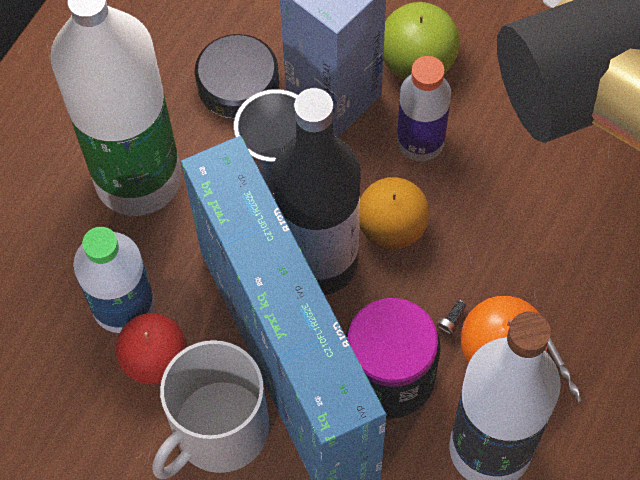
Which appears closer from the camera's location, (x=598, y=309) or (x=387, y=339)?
(x=387, y=339)

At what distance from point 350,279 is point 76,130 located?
0.30 metres

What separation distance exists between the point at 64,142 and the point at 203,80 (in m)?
0.16

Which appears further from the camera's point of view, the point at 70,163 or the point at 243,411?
the point at 70,163

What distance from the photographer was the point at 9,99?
146.2 centimetres

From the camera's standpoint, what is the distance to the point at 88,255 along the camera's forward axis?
1.23m

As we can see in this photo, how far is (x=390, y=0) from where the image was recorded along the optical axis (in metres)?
1.51

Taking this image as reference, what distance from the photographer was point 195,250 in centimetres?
138.8

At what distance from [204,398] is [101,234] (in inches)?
7.57

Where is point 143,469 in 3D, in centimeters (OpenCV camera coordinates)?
(-16.2, 21.0, 129.8)

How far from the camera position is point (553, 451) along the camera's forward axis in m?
1.30

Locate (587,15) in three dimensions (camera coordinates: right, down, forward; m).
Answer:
(0.198, -0.166, 1.049)

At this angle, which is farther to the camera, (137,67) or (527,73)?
(137,67)

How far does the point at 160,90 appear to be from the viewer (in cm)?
126.1

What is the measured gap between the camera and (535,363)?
1.05 metres

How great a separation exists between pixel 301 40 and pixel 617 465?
1.604 ft

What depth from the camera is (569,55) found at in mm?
1035
